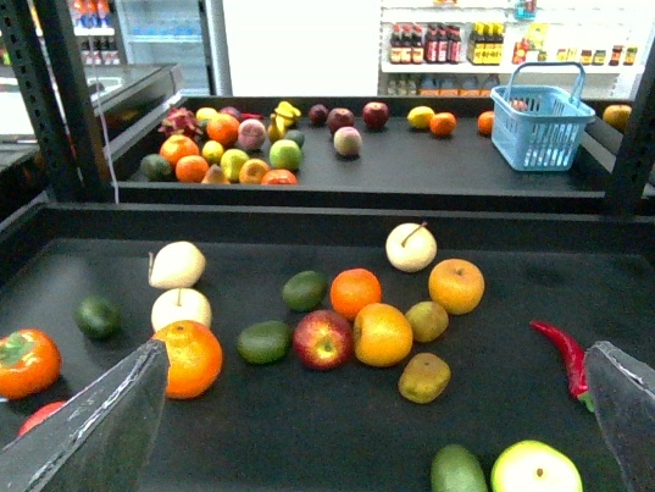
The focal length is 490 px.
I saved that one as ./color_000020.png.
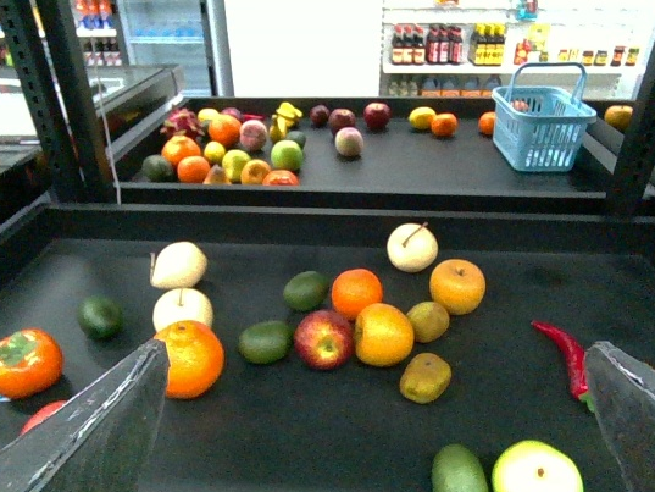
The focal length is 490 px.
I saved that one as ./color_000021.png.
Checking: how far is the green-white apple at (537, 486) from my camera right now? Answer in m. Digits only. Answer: 0.465
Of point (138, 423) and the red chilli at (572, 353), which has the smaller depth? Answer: point (138, 423)
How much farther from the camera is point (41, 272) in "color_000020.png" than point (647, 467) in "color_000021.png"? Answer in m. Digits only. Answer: 0.805
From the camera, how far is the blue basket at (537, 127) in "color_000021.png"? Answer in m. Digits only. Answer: 1.318
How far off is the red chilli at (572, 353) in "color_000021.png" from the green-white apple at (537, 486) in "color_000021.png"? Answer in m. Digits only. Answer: 0.254
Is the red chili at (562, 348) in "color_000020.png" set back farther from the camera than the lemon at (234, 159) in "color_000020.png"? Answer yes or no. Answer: No.
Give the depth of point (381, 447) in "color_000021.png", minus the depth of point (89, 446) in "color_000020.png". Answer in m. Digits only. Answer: 0.491
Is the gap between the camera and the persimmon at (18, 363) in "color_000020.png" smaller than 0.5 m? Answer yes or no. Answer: No.
